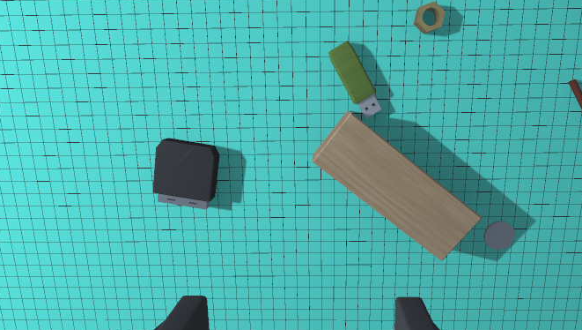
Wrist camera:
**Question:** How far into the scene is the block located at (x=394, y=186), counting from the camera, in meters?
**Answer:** Close to 0.228 m.

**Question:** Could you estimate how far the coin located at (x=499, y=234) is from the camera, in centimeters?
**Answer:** Maybe 25.6 cm.

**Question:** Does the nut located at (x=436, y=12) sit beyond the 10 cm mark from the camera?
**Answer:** yes

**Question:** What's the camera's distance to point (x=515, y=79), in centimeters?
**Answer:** 23.7 cm, roughly.

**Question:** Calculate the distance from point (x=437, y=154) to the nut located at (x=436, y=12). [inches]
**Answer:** Estimated: 3.6 in.

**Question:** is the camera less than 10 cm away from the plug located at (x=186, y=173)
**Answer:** no

